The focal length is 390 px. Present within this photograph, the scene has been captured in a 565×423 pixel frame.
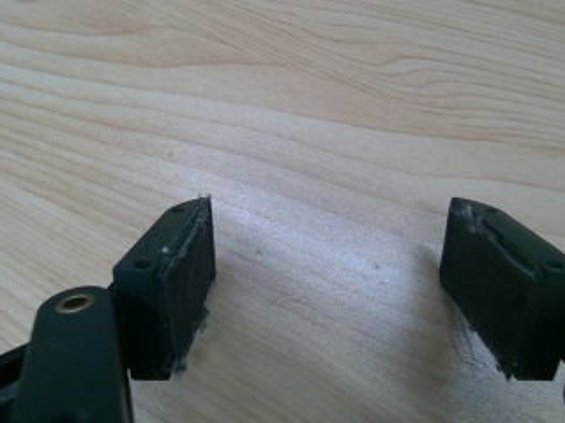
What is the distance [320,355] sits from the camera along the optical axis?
0.313 feet

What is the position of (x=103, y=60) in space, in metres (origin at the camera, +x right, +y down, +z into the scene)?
(-0.069, -0.058, 0.150)

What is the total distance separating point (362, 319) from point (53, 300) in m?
0.069

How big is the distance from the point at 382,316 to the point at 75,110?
4.88 inches

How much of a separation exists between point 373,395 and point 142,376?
0.175ft

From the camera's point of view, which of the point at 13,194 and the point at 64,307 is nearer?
the point at 64,307

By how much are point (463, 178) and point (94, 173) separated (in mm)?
117

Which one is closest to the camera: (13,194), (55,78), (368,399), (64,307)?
(64,307)

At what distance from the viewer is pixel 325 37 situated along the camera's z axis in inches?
5.98

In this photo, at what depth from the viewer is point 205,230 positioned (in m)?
0.088

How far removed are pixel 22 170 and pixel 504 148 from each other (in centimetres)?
15.7

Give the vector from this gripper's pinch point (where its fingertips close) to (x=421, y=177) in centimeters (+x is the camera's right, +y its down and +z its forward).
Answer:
(3.0, -1.7, 0.7)

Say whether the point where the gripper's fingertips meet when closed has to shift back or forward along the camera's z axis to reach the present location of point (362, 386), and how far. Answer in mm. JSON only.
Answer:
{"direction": "back", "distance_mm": 20}

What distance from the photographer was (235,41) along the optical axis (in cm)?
15.2

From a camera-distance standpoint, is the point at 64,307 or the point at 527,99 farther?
the point at 527,99

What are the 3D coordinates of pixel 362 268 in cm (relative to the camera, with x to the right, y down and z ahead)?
(2.2, 1.6, 10.6)

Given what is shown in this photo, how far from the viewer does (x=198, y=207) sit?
0.289 ft

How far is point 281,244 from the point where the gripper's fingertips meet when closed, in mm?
14

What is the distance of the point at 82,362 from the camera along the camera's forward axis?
0.052m

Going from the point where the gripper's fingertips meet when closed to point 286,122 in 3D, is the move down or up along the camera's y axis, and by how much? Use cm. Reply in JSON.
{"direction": "up", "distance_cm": 3.7}

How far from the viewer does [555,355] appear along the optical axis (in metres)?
0.063

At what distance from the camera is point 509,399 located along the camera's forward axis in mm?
89

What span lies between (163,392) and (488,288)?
0.077 metres

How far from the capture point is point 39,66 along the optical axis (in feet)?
0.491

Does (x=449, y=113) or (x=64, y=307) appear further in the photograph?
(x=449, y=113)

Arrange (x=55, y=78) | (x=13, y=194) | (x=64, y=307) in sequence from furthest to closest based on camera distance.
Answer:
(x=55, y=78), (x=13, y=194), (x=64, y=307)

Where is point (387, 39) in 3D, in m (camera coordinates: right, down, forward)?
(0.042, -0.069, 0.151)
